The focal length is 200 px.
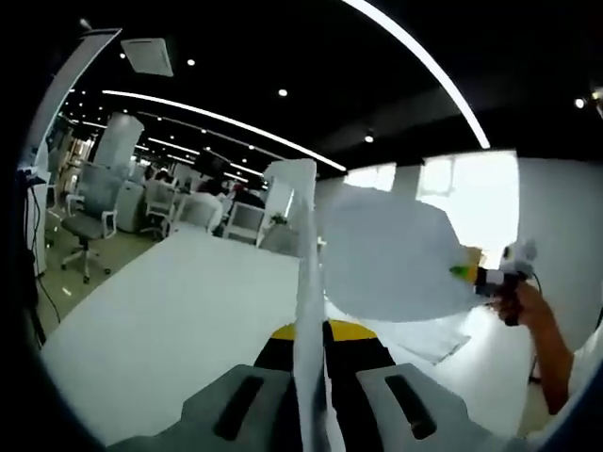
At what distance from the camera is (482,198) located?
1.993m

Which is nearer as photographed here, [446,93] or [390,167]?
[446,93]

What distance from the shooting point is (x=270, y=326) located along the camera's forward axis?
0.310 m

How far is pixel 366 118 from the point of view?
2811 millimetres

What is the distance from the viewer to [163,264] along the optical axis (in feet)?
1.167

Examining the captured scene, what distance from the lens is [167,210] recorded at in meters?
2.508

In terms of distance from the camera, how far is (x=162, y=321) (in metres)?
0.185

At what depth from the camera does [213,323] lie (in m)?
0.248

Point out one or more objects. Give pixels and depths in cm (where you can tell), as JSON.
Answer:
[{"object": "sheet", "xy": [306, 282]}, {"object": "tabletop", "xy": [179, 301], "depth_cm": 25.5}]

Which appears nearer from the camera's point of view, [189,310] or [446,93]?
[189,310]

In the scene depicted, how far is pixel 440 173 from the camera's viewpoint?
273.0cm

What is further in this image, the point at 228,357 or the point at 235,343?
the point at 235,343

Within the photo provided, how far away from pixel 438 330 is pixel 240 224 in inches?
90.97

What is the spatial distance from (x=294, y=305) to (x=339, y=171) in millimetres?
5345

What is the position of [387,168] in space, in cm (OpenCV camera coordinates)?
(142.5, -123.8, 388.9)

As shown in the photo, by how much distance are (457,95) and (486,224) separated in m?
1.615

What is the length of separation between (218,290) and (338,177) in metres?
5.329

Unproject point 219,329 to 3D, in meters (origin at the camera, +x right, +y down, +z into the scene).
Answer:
(-0.150, 0.152, 0.239)
